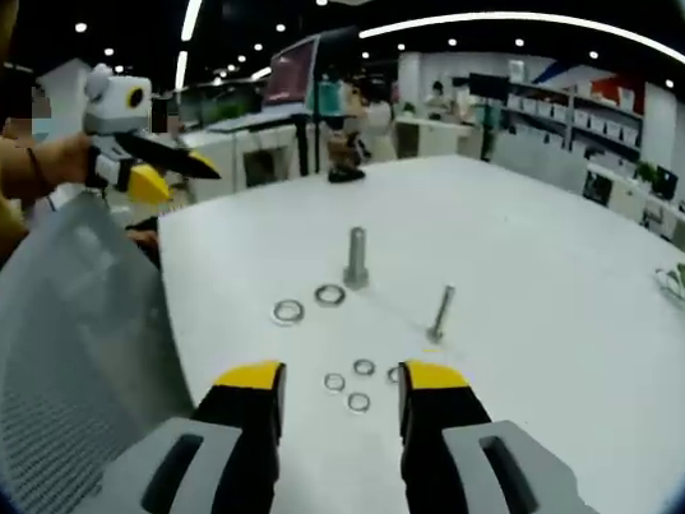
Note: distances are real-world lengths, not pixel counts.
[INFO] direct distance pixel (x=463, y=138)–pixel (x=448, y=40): 91.1 in
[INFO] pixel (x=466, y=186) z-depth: 26.5 in
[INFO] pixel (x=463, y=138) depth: 116.6 in
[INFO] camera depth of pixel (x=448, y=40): 130.5 in
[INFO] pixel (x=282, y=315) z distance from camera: 10.8 in
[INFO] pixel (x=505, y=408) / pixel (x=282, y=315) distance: 9.2 in
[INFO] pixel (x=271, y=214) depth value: 19.5 in
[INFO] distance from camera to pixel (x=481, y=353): 8.8 in
